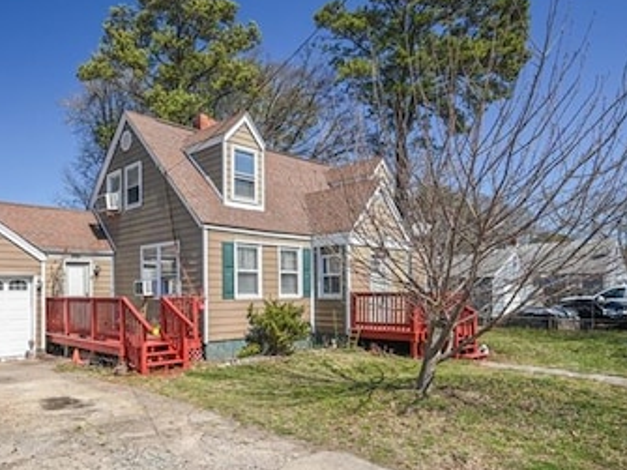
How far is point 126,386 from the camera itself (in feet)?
25.9

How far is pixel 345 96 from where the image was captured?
944 inches

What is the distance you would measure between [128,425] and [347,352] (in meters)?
7.79

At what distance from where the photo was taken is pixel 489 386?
8.85 meters

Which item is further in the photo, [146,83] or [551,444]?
[146,83]

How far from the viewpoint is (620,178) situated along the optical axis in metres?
6.35

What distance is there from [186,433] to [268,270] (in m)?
7.98

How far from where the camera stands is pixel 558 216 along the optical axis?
6.66 meters

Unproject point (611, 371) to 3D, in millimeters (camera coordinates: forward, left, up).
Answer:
(11578, -5942, -2917)

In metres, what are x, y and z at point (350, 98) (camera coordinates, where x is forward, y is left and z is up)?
(23.03, -1.30, 5.89)

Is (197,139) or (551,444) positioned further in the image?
(197,139)

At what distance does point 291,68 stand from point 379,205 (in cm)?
1894

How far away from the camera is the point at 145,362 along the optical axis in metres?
9.05

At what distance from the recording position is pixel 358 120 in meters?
7.43

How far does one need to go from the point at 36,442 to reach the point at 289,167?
13033 mm

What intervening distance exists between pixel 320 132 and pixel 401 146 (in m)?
18.6

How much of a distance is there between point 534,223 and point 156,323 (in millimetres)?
8469

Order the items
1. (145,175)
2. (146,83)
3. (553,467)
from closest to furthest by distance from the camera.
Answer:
(553,467) < (145,175) < (146,83)

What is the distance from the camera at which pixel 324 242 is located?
14.3 m

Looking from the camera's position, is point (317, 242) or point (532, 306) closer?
point (532, 306)

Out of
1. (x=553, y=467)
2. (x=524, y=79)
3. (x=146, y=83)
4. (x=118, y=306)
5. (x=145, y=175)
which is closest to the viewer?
(x=553, y=467)

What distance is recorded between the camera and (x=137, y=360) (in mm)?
9164

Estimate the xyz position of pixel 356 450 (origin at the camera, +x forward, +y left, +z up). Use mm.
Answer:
(5294, -422, -2322)
